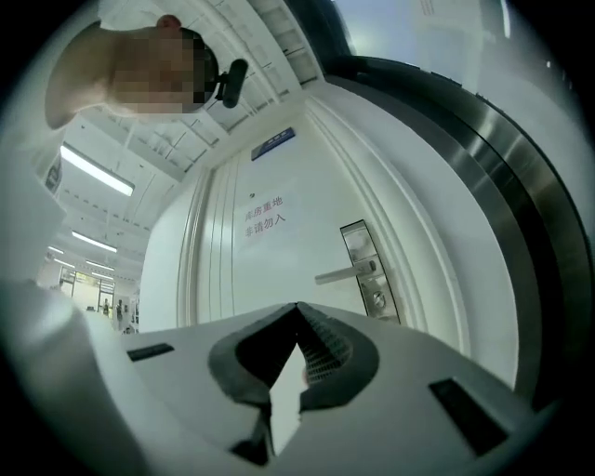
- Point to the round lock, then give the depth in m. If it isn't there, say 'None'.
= (379, 300), 0.28 m
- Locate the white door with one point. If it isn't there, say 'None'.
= (232, 278)
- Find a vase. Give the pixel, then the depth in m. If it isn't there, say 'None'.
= None
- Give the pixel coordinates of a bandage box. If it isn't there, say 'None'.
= None
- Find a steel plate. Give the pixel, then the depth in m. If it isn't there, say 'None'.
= (358, 243), 0.36 m
